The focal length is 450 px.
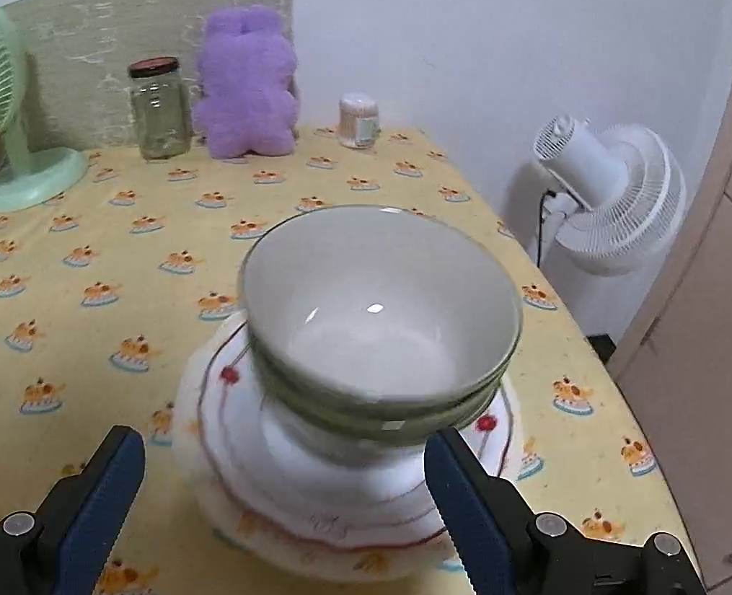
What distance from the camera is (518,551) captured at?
0.231 ft

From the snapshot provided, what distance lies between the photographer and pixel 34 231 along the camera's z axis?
1.361ft

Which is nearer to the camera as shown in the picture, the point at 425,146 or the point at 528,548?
the point at 528,548

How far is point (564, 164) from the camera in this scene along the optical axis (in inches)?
25.03

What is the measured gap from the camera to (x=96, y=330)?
31.9cm

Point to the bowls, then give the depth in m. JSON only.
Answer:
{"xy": [381, 321], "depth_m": 0.242}

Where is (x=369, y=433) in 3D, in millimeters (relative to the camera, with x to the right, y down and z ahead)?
(2, 52, 165)

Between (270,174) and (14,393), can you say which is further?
(270,174)

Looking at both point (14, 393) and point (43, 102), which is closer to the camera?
point (14, 393)

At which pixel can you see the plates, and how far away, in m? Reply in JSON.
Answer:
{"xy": [330, 494], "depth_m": 0.222}

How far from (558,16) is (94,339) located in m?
0.86

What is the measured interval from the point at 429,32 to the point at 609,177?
0.37 metres

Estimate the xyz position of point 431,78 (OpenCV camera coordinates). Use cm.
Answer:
(12.2, -36.3, 67.6)

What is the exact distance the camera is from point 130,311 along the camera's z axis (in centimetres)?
33.9

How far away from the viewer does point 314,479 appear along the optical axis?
0.23 m

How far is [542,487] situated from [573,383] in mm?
106

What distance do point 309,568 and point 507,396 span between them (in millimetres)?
152

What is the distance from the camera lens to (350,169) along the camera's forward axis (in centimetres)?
57.1

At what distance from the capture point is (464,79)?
2.263ft
